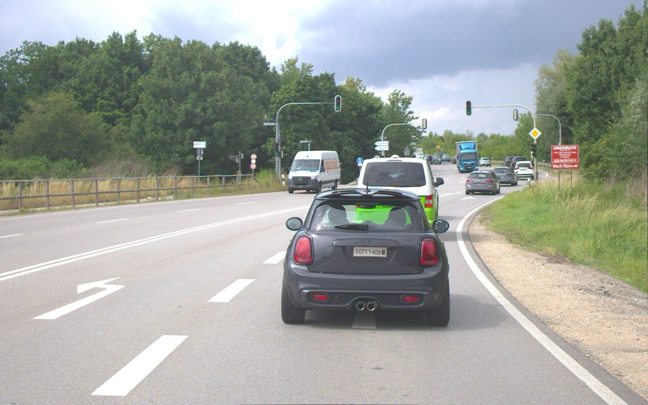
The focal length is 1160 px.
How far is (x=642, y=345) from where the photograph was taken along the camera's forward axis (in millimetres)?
11542

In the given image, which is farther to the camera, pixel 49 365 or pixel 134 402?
pixel 49 365

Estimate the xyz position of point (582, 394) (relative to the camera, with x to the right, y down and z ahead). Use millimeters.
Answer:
(1881, 1409, 8364)

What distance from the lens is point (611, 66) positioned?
68308mm

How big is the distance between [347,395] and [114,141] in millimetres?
68714

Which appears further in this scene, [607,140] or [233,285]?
[607,140]

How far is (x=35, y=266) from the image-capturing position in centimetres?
1864

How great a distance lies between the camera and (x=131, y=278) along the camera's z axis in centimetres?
1682

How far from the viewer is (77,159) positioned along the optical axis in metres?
64.5

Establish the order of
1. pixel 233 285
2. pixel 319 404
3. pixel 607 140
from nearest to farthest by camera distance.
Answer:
pixel 319 404 → pixel 233 285 → pixel 607 140

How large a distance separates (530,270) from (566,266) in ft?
4.15

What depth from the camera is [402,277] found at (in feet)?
36.8

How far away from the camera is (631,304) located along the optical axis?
15283 mm

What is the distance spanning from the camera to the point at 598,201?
113 ft

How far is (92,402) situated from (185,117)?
7022cm

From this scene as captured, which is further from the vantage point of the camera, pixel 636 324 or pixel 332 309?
pixel 636 324

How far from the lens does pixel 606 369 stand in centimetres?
966

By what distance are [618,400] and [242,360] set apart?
320 cm

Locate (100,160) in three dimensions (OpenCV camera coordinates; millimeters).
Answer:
(-13701, -2355, 71506)

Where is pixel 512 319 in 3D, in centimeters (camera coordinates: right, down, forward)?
(209, 133, 1272)

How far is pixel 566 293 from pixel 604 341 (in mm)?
4514

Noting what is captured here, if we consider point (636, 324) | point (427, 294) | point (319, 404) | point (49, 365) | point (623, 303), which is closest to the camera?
point (319, 404)

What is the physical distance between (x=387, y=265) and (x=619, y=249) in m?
12.5
